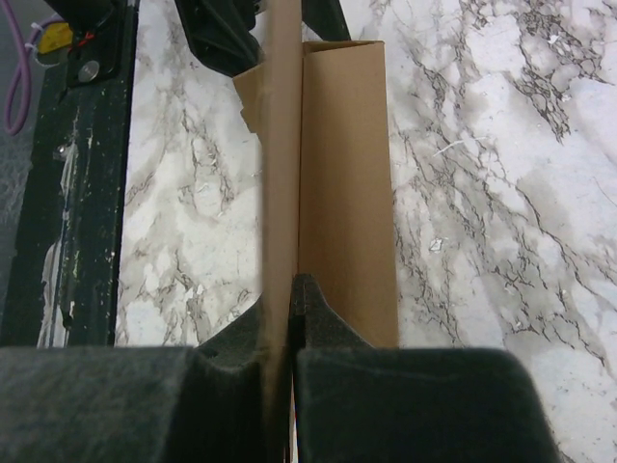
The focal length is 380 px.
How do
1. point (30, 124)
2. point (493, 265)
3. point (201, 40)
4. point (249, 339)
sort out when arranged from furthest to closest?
point (30, 124)
point (201, 40)
point (493, 265)
point (249, 339)

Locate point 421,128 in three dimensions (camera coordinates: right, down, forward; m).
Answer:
(0.090, -0.084, 0.304)

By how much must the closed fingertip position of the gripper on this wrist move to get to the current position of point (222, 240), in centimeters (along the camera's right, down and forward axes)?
(-6.8, -1.2, 17.6)

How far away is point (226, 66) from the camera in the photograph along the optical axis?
29.2 centimetres

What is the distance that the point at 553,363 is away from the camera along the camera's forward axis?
230 millimetres

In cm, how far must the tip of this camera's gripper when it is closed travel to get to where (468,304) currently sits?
15.7

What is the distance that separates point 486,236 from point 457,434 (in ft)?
0.855

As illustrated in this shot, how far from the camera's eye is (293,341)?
8.6 centimetres

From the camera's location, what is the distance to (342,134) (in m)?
0.189

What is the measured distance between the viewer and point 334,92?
0.640ft

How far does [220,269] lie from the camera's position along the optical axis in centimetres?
31.7

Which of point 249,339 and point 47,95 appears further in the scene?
point 47,95

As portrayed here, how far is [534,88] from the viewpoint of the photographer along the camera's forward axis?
288 mm

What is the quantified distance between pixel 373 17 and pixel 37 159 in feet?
1.289

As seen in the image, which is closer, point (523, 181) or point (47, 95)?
point (523, 181)

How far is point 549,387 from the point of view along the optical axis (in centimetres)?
22.7

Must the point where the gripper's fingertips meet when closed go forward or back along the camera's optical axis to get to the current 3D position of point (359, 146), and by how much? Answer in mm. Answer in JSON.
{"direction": "forward", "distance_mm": 38}

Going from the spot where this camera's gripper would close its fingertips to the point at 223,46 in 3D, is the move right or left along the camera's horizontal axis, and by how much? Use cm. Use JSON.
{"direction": "left", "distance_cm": 5.6}

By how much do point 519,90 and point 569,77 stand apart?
3.5 centimetres

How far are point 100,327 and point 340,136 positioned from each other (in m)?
0.280

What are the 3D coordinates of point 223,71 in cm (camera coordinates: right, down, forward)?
(-6.8, -12.5, 29.3)

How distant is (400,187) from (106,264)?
275 millimetres

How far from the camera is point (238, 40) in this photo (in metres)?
0.257

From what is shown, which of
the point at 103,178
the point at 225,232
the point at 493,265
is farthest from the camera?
the point at 103,178

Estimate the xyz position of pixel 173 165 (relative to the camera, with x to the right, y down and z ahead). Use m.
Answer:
(-0.133, -0.066, 0.367)

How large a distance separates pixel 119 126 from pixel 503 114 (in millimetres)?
376

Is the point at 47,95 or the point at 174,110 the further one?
the point at 47,95
